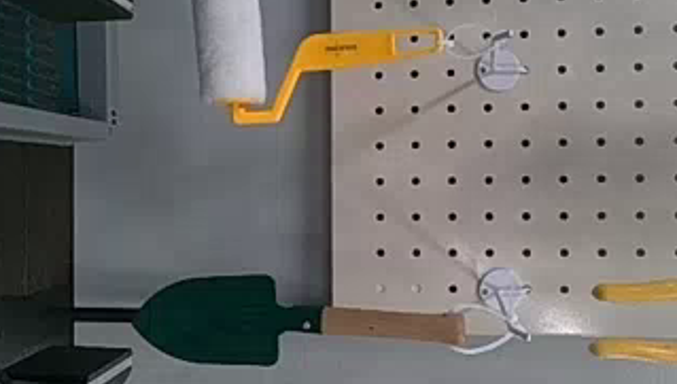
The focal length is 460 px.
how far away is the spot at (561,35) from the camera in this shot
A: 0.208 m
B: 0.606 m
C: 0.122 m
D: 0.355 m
D
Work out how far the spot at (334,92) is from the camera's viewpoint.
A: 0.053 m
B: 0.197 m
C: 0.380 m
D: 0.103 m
C
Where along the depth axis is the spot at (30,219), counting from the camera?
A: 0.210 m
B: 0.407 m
B
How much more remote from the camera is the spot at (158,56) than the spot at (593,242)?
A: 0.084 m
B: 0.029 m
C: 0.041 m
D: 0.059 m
A
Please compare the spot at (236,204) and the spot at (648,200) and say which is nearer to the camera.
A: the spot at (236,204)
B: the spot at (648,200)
B
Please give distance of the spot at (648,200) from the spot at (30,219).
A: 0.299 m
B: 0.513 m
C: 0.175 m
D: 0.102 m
B
